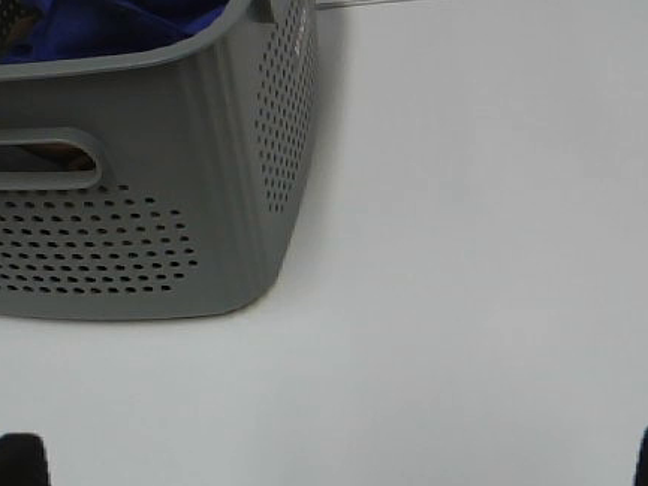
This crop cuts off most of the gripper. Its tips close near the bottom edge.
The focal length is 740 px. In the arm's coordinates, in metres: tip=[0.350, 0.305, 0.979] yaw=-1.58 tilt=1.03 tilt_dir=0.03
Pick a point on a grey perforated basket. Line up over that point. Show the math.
Grey perforated basket: at (151, 187)
Going straight down, the gripper lands: below the picture
Offset right in the picture ≈ -0.100 m
Offset up in the picture ≈ 0.216 m
Picture right, in the arm's axes = (cos(yaw), sin(yaw)) = (cos(-1.58), sin(-1.58)) = (-0.009, -1.000)
Picture up, in the arm's axes = (-sin(yaw), cos(yaw)) = (1.000, -0.009)
Move = offset right * picture right + offset up * picture up = -0.100 * (-0.009, -1.000) + 0.216 * (1.000, -0.009) = (0.217, 0.098) m
New position = tip + move = (0.350, 0.305) + (0.217, 0.098) = (0.567, 0.403) m
Length of the move = sqrt(0.217^2 + 0.098^2) = 0.238 m
Lined up before moving (within 0.02 m)? 0.238 >= 0.02, so no
